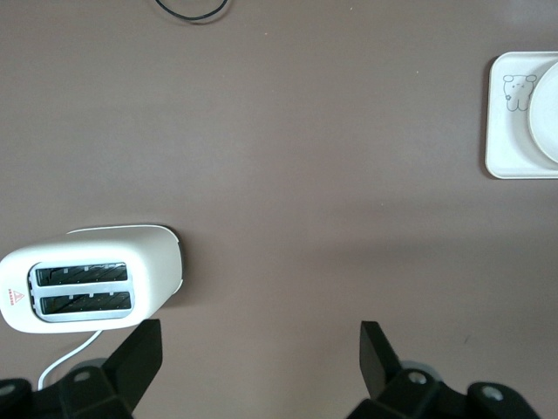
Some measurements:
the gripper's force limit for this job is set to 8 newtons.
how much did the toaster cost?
can't tell from a photo
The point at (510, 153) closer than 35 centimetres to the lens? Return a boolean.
false
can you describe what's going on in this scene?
a white two-slot toaster sits on a plain greyish-brown surface at the left, with its white cord trailing below it. over on the right there's a white square dish with a little animal drawing and a round white item on top, partly cut off. black gripper fingers poke in from the bottom, and a bit of dark cable shows at the top.
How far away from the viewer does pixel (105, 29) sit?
57.6 centimetres
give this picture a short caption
robot gripper over a kitchen-style tabletop
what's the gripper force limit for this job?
it's set to 8 newtons.
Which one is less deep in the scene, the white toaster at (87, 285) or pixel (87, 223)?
the white toaster at (87, 285)
